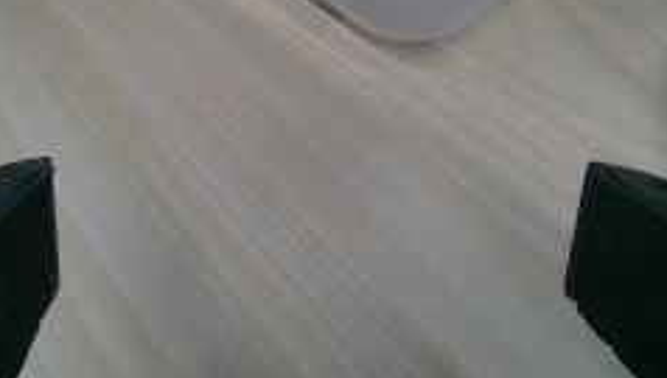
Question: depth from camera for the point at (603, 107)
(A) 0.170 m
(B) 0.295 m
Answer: (A) 0.170 m

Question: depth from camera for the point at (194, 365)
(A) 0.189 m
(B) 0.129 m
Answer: (B) 0.129 m

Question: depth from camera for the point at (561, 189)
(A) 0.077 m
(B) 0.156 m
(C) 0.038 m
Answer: (B) 0.156 m

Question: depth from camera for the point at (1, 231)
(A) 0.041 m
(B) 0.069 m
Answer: (B) 0.069 m

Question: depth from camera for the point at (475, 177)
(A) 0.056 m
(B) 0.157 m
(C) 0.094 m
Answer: (B) 0.157 m

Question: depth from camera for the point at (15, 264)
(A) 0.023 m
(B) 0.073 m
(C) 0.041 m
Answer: (B) 0.073 m

